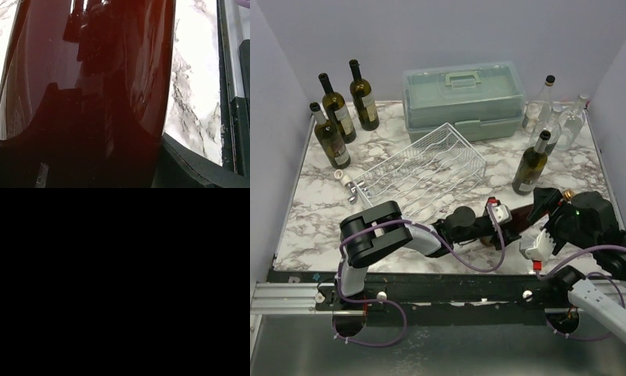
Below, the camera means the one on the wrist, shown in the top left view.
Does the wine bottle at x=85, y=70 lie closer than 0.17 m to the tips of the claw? Yes
